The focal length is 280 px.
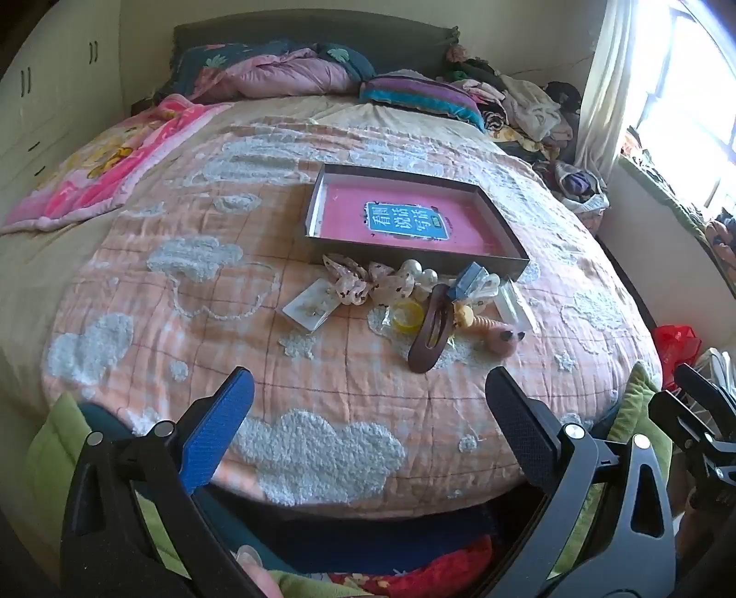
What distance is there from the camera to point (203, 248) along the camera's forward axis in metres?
0.327

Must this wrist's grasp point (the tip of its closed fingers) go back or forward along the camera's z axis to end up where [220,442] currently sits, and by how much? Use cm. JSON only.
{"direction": "back", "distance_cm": 5.5}

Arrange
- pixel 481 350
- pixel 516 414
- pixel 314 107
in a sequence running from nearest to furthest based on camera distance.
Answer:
pixel 516 414
pixel 481 350
pixel 314 107

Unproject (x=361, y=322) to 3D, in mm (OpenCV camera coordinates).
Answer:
(-6, 30, 291)

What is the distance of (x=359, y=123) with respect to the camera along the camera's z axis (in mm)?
825

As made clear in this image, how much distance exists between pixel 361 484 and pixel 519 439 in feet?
0.618

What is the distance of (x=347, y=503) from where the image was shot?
8.11 inches

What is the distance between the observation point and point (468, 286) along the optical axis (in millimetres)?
285

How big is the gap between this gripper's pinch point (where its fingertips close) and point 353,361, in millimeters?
136

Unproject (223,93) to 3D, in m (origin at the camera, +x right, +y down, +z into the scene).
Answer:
(-0.678, -0.939, 0.960)

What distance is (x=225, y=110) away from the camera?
903mm

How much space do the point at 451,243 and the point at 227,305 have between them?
1.031ft

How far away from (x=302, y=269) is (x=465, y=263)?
0.200 m

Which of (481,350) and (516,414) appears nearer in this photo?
(516,414)

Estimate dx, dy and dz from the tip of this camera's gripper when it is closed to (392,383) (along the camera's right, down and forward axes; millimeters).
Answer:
(23, 50, 123)

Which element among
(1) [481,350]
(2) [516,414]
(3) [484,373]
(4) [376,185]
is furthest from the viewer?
(4) [376,185]

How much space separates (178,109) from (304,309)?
1202mm

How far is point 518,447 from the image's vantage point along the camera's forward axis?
0.076m

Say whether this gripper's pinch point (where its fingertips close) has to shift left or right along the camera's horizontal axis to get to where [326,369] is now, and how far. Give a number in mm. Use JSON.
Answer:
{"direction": "left", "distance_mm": 37}

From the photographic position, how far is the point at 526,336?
0.314m

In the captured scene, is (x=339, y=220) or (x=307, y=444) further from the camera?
(x=339, y=220)

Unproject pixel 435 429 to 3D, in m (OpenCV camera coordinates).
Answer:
(0.063, 0.126, 0.235)

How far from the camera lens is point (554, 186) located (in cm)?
129.9

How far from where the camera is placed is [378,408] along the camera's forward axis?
0.782 feet

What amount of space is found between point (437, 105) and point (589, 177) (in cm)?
105.7

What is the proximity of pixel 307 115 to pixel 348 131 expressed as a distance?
0.301 meters

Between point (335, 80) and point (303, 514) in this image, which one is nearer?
point (303, 514)
